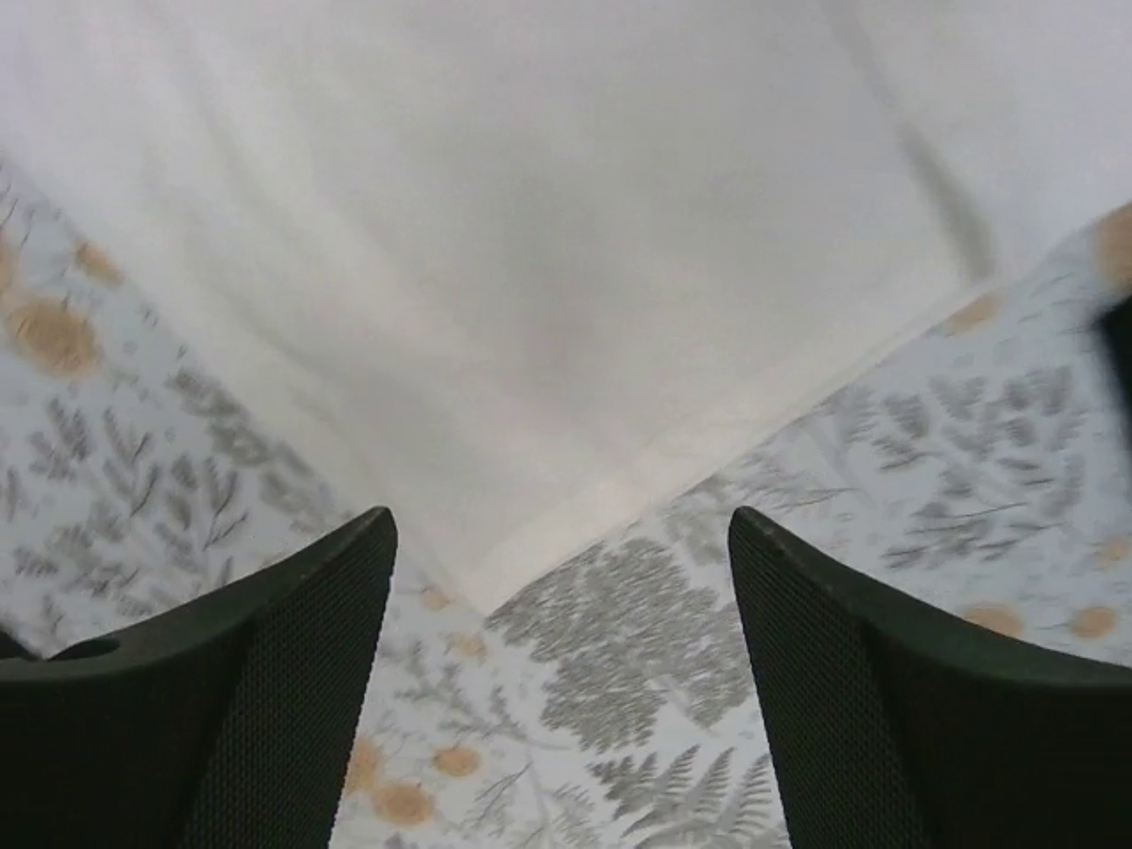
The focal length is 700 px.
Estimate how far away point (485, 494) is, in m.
0.28
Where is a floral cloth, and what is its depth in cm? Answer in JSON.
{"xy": [588, 717], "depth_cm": 32.6}
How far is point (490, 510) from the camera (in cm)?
28.6
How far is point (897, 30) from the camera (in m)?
0.23
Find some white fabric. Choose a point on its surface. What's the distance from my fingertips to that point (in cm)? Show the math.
Where the fingertips would meet: at (560, 521), depth ≈ 14.9 cm
White fabric: at (520, 255), depth ≈ 25.0 cm
Forward = object depth - fingertip depth = 25.0 - 14.9 = 10.1 cm
Right of the fingertips ≈ -1.5 cm
Down from the fingertips ≈ -8.3 cm
Total distance = √(forward² + right² + down²) = √(10.1² + (-1.5)² + (-8.3)²) = 13.2 cm
